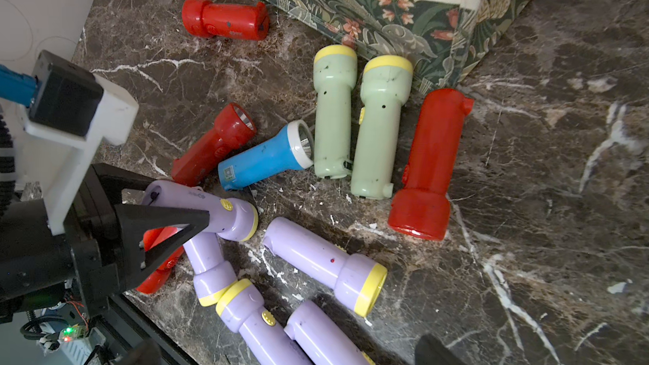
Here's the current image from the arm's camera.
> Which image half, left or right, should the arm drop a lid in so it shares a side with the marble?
Right
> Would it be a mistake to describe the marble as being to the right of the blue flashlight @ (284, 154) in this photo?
No
